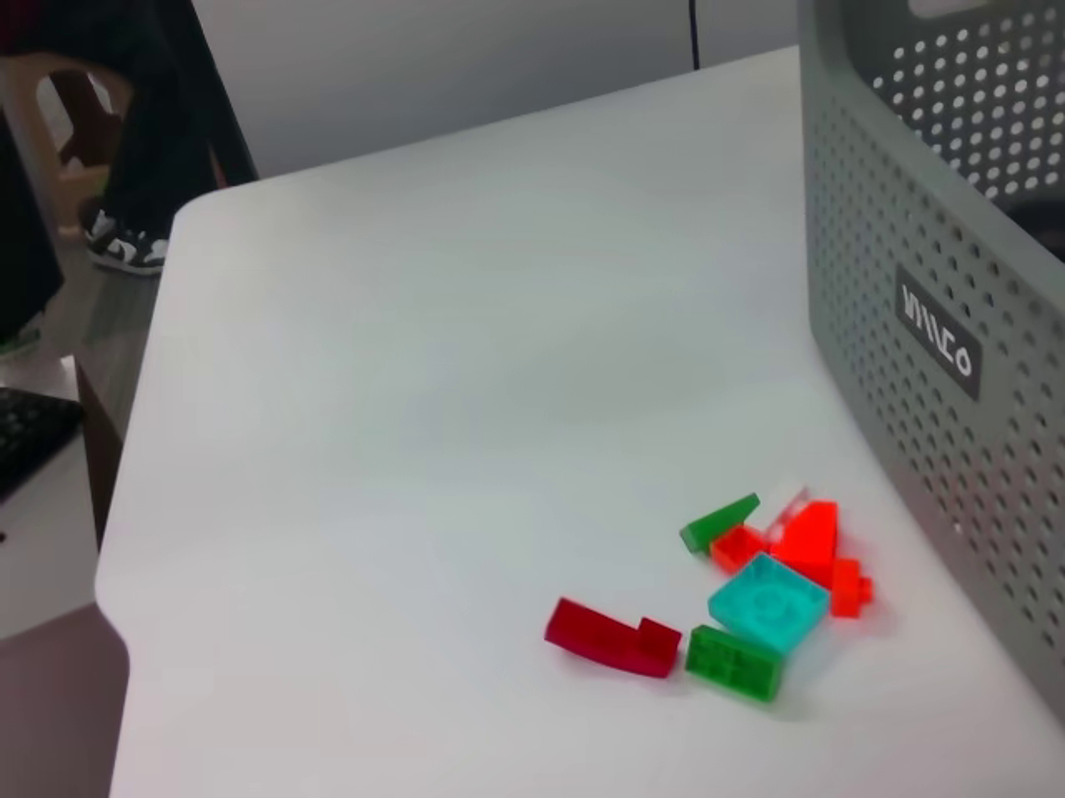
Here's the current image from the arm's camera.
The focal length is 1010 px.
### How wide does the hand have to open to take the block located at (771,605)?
0.03m

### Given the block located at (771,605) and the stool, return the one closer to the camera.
the block

